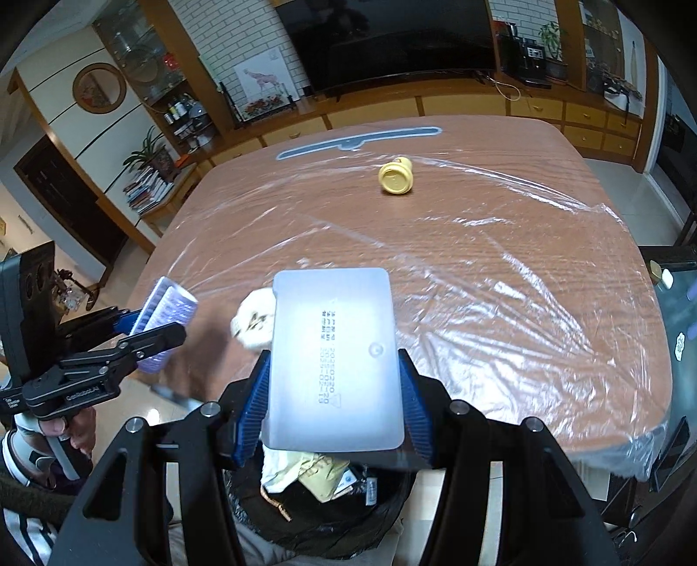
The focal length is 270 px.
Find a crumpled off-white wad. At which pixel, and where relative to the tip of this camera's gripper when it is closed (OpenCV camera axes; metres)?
[253, 320], offset (-0.068, -0.014, 0.082)

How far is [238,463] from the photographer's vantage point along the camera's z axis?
6.2 cm

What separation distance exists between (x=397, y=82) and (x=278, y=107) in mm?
844

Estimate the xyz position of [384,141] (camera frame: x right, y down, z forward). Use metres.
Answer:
(0.071, -0.219, 0.339)

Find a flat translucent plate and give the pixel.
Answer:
(333, 357)

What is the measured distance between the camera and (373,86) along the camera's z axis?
135.4 cm

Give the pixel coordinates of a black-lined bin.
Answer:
[323, 514]

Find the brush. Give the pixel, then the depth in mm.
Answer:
(167, 304), 166 mm

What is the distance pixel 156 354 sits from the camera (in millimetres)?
149

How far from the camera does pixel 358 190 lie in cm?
29.2

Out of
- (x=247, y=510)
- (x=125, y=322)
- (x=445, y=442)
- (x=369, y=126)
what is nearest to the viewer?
(x=445, y=442)

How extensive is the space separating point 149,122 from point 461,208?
250.3 cm

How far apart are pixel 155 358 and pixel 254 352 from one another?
86 mm

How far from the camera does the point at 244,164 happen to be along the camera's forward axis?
457mm

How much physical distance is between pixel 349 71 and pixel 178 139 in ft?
5.199

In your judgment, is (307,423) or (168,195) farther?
(168,195)

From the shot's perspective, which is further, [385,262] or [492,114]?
[492,114]

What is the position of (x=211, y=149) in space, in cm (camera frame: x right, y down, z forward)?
(-98.3, -113.3, 172.5)

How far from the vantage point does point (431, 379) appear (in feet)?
0.302

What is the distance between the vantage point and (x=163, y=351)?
156 mm

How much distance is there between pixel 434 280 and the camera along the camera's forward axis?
0.202m
